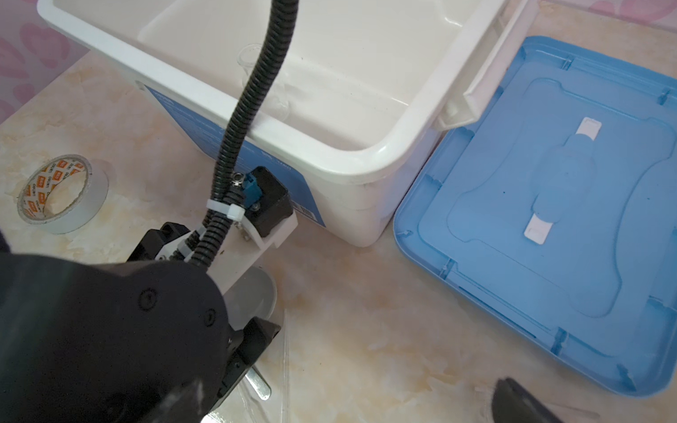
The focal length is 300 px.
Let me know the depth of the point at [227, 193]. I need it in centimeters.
It's 16.3 cm away.

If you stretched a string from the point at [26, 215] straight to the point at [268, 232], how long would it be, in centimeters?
Best guess: 34.7 cm.

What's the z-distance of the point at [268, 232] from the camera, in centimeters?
19.9 cm.

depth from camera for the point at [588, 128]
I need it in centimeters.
Somewhere near 33.1 cm.

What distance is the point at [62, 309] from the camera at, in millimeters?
Close to 71 mm.

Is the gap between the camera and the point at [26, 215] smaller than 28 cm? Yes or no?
No

